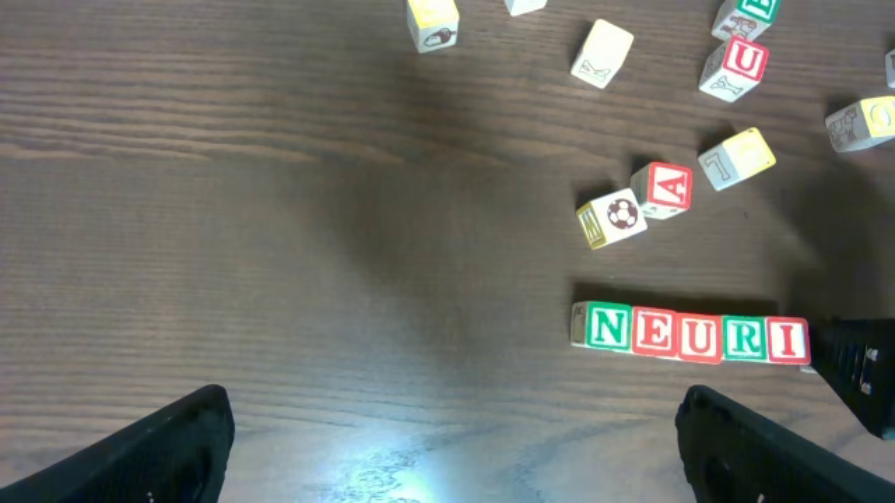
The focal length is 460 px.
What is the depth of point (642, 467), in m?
0.302
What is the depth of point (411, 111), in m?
0.334
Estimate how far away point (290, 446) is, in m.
0.290
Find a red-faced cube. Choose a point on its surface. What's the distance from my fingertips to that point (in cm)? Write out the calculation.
Where the fingertips would meet: at (445, 412), depth ≈ 9.5 cm
Red-faced cube: at (653, 320), depth ≈ 29.0 cm
Forward = object depth − fingertip depth = 29.0 − 9.5 = 19.5 cm
Right of the fingertips ≈ 13.1 cm
Down from the fingertips ≈ 1.0 cm
Total distance = √(forward² + right² + down²) = √(19.5² + 13.1² + 1.0²) = 23.5 cm
